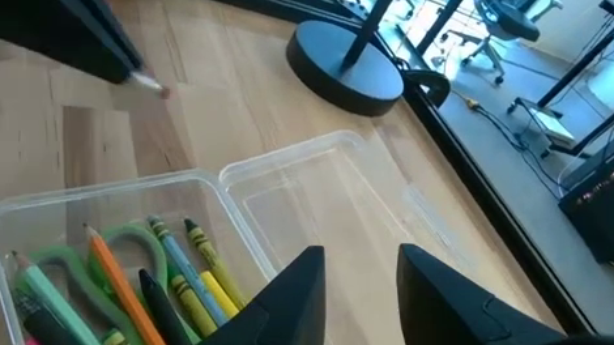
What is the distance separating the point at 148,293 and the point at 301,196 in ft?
0.523

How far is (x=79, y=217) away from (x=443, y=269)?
224 millimetres

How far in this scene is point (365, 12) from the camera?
68.2 cm

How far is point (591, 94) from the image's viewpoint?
3.675 m

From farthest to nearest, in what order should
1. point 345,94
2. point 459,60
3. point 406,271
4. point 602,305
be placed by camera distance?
point 459,60 > point 602,305 > point 345,94 > point 406,271

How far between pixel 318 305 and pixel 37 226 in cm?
20.2

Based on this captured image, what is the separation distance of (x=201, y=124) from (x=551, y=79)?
4692 millimetres

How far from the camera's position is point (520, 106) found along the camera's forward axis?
3.434 metres

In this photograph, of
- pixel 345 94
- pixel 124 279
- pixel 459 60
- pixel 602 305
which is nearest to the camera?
pixel 124 279

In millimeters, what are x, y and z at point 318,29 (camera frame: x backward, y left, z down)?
(-536, -14, -179)

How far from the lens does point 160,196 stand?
0.284 m

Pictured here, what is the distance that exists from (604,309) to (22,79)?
101.41 inches

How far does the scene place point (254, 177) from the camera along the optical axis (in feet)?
1.108

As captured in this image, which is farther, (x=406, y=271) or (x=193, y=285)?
(x=193, y=285)

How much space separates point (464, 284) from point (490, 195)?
429mm

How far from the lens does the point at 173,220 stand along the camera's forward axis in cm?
27.6

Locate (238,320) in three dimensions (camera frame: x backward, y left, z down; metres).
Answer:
(-0.066, 0.011, 0.023)

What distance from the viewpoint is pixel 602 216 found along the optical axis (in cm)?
243.1

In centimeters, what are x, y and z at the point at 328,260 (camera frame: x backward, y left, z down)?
(-31.6, -1.6, 6.6)

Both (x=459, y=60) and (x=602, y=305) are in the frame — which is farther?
(x=459, y=60)

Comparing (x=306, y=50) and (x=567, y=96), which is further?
(x=567, y=96)

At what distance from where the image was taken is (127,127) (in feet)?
1.045

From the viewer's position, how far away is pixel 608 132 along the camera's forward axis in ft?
10.173
